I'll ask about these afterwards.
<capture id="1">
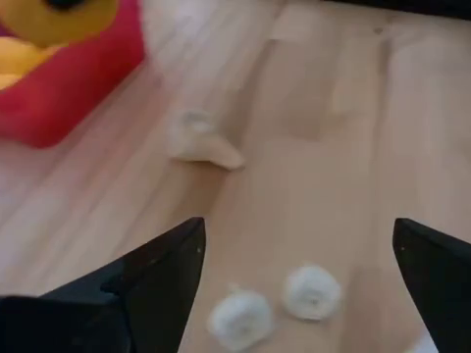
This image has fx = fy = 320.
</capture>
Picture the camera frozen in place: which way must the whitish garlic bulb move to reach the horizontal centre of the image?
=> left
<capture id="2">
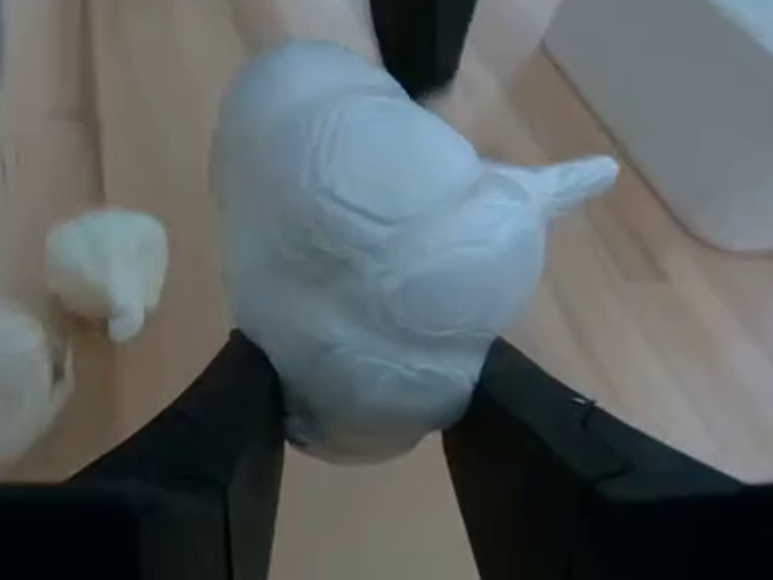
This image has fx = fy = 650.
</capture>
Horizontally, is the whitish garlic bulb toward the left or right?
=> left
